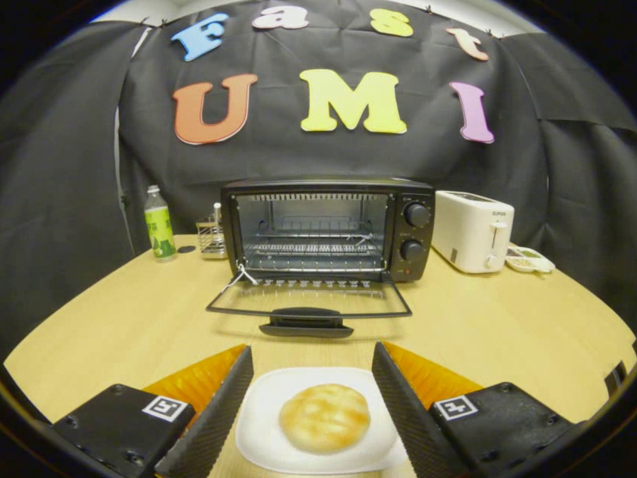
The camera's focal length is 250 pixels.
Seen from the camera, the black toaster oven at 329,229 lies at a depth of 58.5 centimeters.
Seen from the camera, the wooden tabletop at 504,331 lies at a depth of 26.9 centimeters.
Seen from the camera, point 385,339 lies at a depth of 28.5 centimeters.
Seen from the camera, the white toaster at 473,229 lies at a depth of 41.7 centimeters.
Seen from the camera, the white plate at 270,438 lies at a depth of 14.0 centimeters.
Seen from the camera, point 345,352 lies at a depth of 26.5 centimeters.
